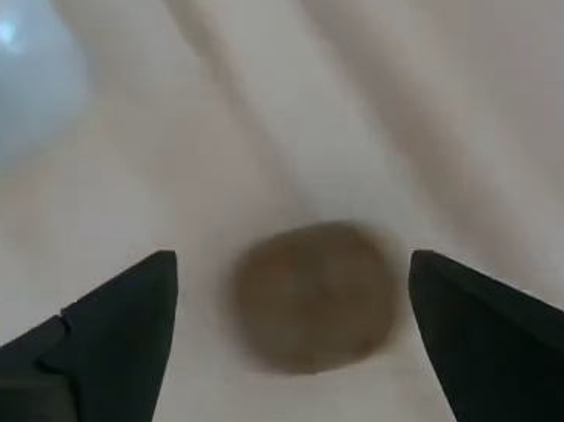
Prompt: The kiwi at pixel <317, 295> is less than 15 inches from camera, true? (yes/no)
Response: Yes

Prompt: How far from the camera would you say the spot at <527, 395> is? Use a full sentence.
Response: Along the camera's viewing axis, the spot at <527, 395> is 2.9 inches out.

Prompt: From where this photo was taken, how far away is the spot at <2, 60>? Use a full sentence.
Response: The photo places the spot at <2, 60> at a depth of 8.3 inches.

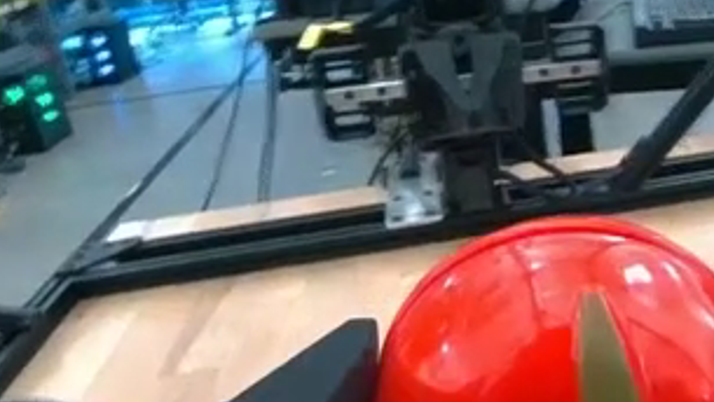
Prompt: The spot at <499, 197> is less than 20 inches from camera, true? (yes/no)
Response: No

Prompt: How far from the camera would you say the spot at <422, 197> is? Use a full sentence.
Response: Along the camera's viewing axis, the spot at <422, 197> is 29.0 inches out.

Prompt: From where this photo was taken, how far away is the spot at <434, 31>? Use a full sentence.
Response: The photo places the spot at <434, 31> at a depth of 18.5 inches.

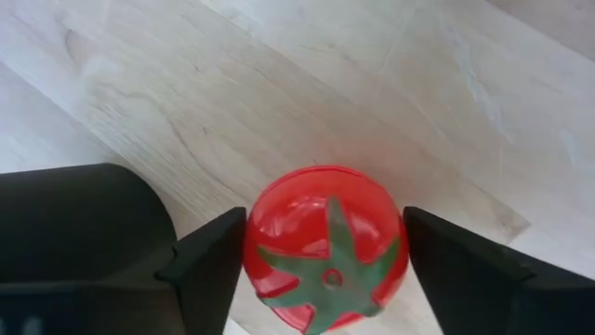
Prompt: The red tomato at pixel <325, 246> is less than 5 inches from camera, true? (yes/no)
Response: Yes

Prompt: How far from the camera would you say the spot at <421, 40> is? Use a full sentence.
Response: Along the camera's viewing axis, the spot at <421, 40> is 3.9 inches out.

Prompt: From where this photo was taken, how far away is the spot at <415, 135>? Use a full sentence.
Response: The photo places the spot at <415, 135> at a depth of 4.3 inches.

